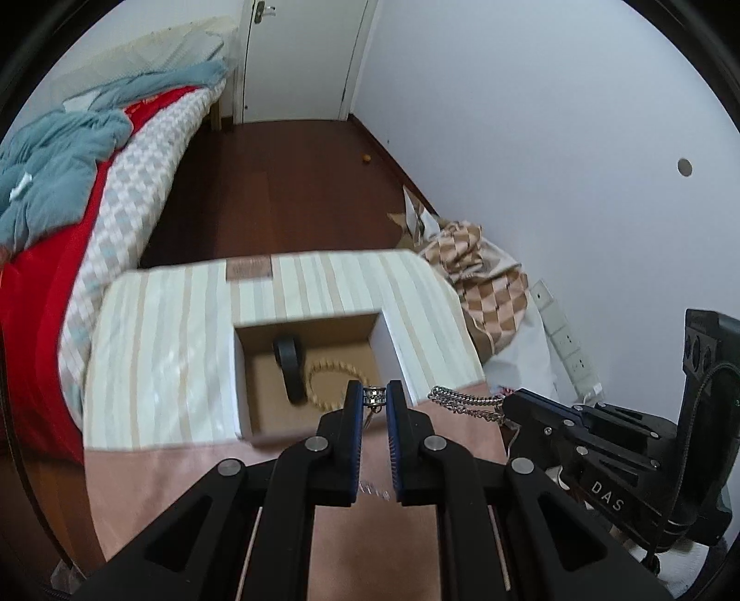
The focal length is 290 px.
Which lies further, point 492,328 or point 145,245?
point 492,328

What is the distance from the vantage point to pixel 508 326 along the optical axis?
74.9cm

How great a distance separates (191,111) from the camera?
74.6cm

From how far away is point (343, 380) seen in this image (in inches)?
13.69

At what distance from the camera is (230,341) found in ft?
0.87

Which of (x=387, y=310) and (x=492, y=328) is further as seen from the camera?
(x=492, y=328)

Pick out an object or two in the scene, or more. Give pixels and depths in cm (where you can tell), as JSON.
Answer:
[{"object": "black band", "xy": [290, 368]}, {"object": "desk", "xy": [153, 352], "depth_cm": 29.6}, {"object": "white box", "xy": [385, 354], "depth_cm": 33.6}]

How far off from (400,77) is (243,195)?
3.659 ft

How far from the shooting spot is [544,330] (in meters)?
0.80

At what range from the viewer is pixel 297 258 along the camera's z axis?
1.445 feet

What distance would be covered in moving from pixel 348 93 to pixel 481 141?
1523 mm

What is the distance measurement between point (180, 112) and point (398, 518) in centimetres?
136.3

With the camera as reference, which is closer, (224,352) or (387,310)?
(224,352)

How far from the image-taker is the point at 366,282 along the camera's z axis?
44.4 centimetres

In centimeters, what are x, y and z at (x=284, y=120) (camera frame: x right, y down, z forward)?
(-70.1, -153.9, 178.9)

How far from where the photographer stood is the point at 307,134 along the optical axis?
5.510 feet

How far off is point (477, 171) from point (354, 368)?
0.98 m

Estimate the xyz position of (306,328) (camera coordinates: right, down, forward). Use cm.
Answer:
(-7.6, 1.6, 32.1)
